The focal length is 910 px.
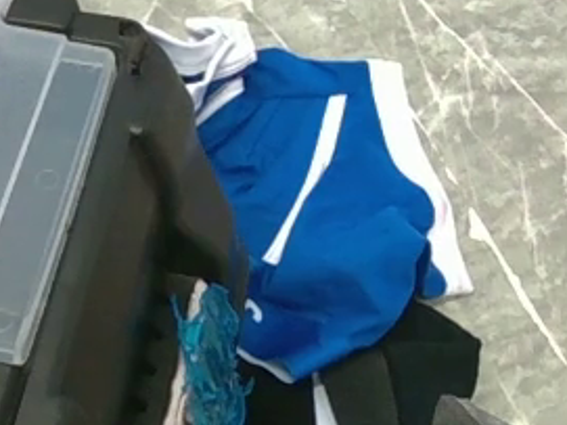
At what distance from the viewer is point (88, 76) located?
258 mm

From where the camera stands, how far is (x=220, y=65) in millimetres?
488

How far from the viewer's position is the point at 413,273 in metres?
0.414

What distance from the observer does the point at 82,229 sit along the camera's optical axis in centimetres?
23.0

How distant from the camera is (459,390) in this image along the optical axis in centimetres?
40.6

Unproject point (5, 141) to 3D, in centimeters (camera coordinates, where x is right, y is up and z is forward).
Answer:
(-7.5, 1.9, 24.2)

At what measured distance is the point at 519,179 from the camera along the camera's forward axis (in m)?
0.523

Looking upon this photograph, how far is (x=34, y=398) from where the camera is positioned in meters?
0.202

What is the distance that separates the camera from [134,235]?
0.831 feet

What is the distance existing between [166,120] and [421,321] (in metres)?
0.206

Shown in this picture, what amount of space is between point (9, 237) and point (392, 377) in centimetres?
22.2

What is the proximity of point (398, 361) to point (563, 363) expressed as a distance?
0.334ft

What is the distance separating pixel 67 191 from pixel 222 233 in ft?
0.242

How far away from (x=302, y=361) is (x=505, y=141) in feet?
0.722

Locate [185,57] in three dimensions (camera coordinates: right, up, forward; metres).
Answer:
(-0.051, 0.078, 0.469)

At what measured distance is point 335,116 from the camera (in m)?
0.515

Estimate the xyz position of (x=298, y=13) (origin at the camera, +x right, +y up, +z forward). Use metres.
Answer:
(0.008, 0.124, 0.589)

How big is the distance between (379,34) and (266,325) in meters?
0.240
